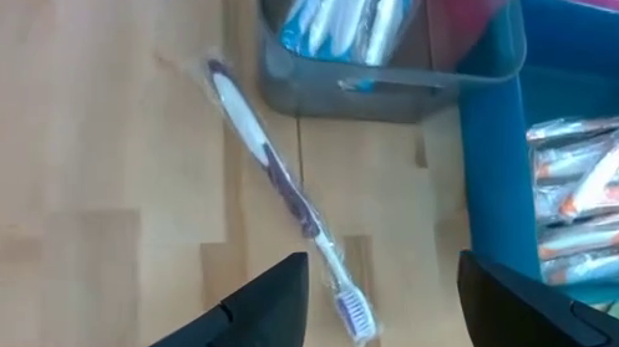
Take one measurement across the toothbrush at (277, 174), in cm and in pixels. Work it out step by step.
True span ≈ 18.9 cm
Endpoints: (214, 59), (370, 340)
Apparent span = √((370 - 214)² + (340 - 59)²) = 321 px
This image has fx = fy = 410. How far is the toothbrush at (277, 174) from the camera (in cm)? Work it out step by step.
Depth = focal length × true span / apparent span = 410 × 18.9 / 321 = 24.1 cm
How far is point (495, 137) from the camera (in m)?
0.244
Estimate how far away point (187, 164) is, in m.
0.228
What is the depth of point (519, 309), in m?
0.074
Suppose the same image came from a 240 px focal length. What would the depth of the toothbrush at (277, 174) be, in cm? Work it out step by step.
Depth = focal length × true span / apparent span = 240 × 18.9 / 321 = 14.1 cm
